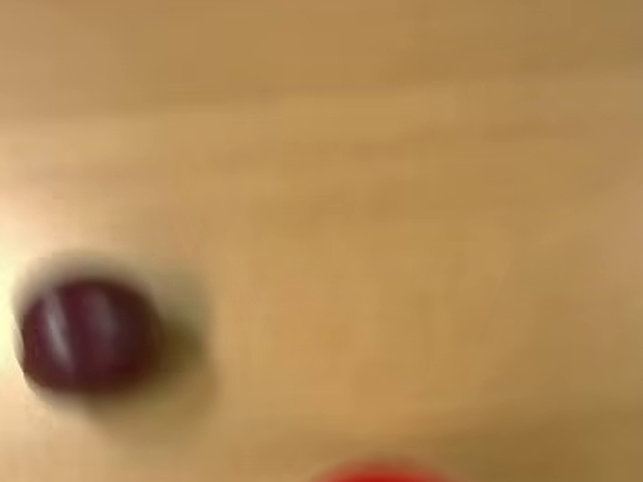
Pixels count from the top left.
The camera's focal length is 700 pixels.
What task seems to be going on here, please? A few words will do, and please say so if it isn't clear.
Unclear, perhaps approaching a tabletop object
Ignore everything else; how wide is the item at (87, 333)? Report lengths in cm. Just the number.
4.8
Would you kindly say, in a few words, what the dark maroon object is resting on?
A light wooden surface
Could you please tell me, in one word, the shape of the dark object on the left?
Round
